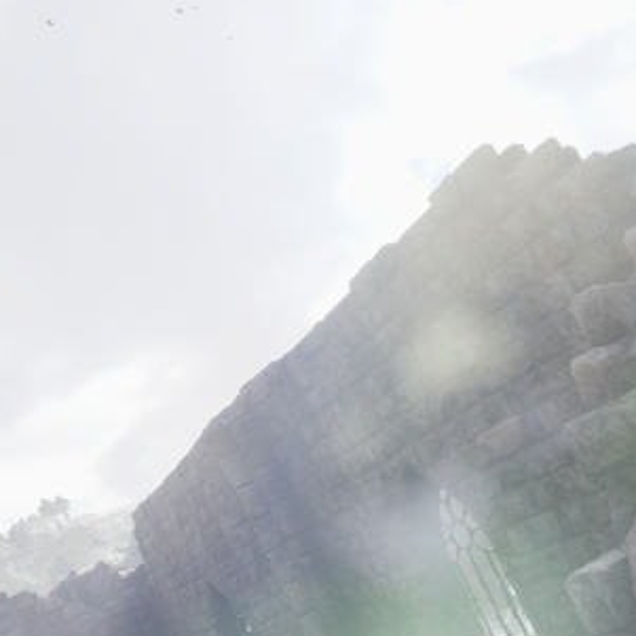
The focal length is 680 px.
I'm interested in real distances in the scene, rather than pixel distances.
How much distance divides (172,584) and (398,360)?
11549 mm

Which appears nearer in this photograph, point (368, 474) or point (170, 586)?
point (368, 474)

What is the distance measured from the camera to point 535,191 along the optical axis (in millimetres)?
7576

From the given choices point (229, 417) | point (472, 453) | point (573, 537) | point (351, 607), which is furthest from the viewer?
point (229, 417)

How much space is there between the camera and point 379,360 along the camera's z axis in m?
10.0

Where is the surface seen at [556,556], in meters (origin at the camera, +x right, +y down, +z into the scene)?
(3.02, 3.04, 7.90)

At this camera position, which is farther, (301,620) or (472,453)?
(301,620)

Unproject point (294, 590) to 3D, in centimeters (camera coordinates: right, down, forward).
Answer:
(-44, 509, 1220)

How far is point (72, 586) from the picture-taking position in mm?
23675

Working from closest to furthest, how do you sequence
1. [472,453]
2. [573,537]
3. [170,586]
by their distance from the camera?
[573,537]
[472,453]
[170,586]

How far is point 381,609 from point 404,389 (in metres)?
4.24

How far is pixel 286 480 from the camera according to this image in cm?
1268

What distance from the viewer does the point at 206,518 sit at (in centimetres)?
1548

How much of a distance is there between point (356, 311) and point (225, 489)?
6222mm

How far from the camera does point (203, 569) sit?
16.1 meters

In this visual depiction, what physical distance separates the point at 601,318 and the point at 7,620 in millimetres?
19225

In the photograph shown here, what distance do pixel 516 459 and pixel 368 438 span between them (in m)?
2.91

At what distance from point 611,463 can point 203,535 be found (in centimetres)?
1339

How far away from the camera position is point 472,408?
8.75 m

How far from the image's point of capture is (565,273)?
7.42 m

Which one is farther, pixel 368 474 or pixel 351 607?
pixel 351 607

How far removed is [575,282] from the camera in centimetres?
733

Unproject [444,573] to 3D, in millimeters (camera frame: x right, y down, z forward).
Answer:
(1985, 4058, 10067)
